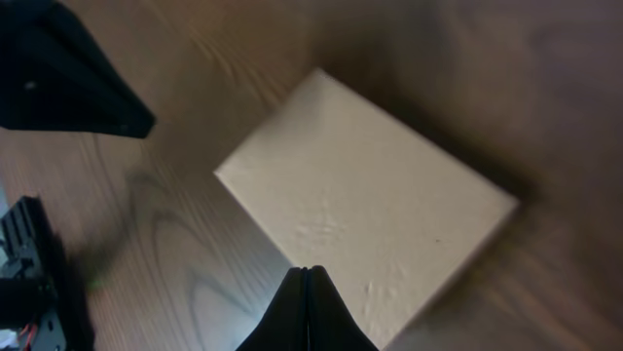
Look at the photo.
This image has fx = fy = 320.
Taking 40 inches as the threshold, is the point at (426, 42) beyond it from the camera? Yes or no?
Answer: No.
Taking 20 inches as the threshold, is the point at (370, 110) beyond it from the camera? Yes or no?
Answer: No.
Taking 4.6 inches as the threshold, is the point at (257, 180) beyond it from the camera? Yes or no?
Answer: Yes.
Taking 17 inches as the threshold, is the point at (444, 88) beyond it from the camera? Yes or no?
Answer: No.
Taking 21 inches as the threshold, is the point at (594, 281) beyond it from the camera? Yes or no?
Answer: No.
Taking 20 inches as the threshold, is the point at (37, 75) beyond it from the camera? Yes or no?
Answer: No.
